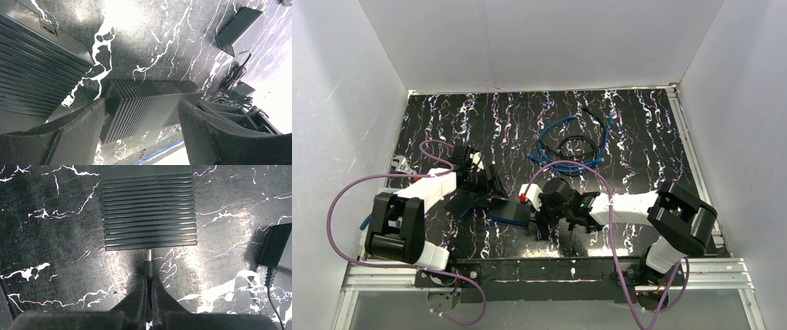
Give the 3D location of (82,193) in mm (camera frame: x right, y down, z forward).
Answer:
(-53, -45, 158)

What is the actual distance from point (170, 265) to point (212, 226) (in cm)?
4.8

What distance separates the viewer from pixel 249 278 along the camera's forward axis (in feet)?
0.509

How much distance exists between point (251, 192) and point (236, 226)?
31mm

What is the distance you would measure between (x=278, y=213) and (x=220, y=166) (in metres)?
0.063

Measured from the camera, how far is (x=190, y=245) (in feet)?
0.512

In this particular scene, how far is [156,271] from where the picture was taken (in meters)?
0.158

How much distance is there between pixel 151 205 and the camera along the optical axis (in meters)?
0.156

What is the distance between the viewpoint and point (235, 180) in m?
0.153

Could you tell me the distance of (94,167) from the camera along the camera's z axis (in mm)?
157

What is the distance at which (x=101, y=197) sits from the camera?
15.8 cm

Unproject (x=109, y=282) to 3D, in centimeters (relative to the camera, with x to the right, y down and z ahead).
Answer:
(-3.1, 3.0, 16.0)

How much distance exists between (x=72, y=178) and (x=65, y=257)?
0.220 ft

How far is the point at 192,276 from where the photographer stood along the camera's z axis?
6.17 inches

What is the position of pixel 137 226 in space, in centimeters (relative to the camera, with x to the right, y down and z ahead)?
(-0.7, -1.7, 15.7)

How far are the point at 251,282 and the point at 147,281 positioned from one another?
0.306ft

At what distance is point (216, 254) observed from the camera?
15.5cm

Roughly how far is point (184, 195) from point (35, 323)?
145 mm
